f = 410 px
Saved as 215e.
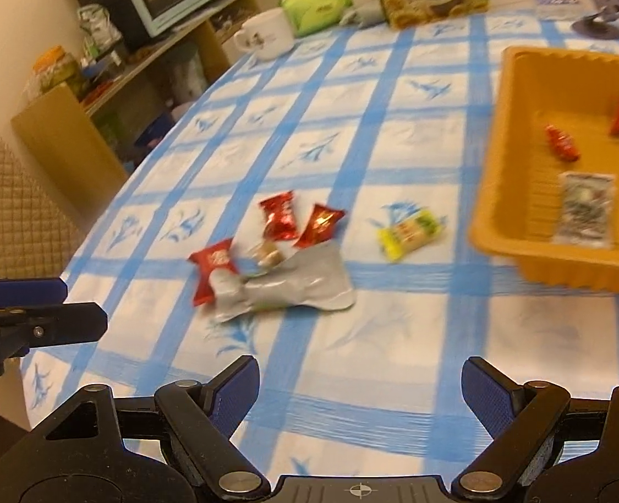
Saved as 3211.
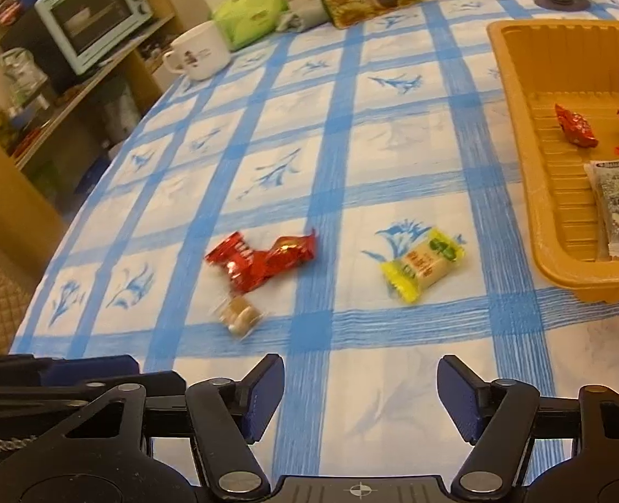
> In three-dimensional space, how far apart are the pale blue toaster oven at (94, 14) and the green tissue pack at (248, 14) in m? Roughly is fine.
about 0.81 meters
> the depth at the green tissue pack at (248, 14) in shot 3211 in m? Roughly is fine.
about 0.67 meters
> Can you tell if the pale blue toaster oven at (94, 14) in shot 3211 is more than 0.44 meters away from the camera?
yes
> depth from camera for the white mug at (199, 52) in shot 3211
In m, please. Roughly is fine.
about 0.61 meters
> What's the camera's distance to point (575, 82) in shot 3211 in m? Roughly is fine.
about 0.29 meters
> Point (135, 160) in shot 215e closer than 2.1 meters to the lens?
yes
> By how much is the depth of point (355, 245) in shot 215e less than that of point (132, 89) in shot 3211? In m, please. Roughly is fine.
0.88 meters
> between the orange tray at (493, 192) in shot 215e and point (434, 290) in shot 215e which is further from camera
point (434, 290) in shot 215e
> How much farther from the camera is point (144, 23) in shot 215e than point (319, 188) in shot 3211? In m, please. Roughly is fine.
0.77 meters
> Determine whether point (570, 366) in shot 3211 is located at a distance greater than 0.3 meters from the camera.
no
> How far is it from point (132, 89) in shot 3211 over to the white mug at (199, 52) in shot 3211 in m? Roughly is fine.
about 0.77 meters
